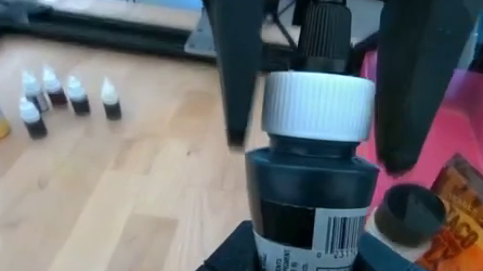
- wondering how long the white cap at [318, 103] is
Measure in metres.
- 0.025m.
- gripper aperture needed for the white cap at [318, 103] in metres?
- 0.014m.
- If you measured straight from the dark bottle at [311, 182] to the white cap at [318, 103] with a ruler, what would you get in metres?
- 0.017m.
- What's the range from the camera to the white cap at [318, 103] in metres?
- 0.075m.
